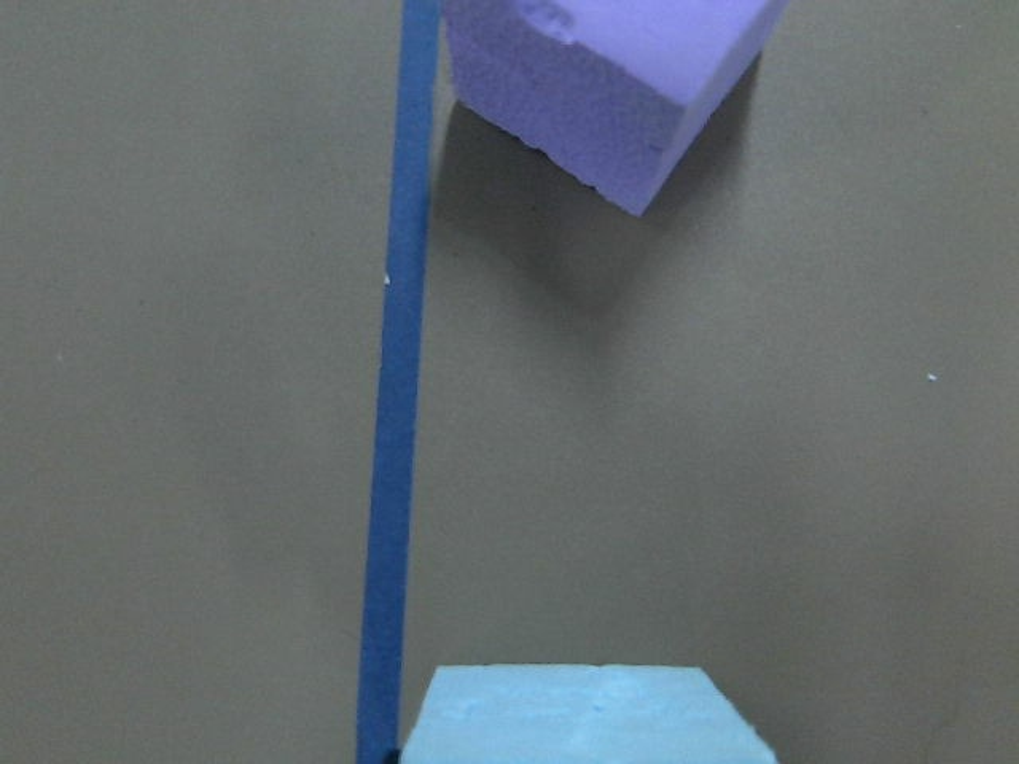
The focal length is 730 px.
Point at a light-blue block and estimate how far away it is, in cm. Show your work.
Location: (486, 715)
Endpoints: (421, 714), (737, 714)
Size in pixels = 737 - 421 = 316 px
Actual size ≈ 6.1 cm
Distance from the camera = focal length × actual size / size in pixels = 730 × 6.1 / 316 = 14.1 cm
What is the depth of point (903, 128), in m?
0.19
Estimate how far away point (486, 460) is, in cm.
18.1
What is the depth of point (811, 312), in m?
0.18
